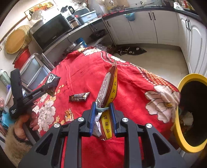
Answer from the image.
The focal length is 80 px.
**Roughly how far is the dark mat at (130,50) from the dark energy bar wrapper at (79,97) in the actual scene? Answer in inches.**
approx. 54.0 in

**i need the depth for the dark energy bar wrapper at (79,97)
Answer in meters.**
approx. 0.231 m

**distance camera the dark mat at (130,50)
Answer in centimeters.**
approx. 128.4 cm

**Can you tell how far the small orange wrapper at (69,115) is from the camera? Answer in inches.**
approx. 8.3 in

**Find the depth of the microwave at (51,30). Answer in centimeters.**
approx. 56.2 cm

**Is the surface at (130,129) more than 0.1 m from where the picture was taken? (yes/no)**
no

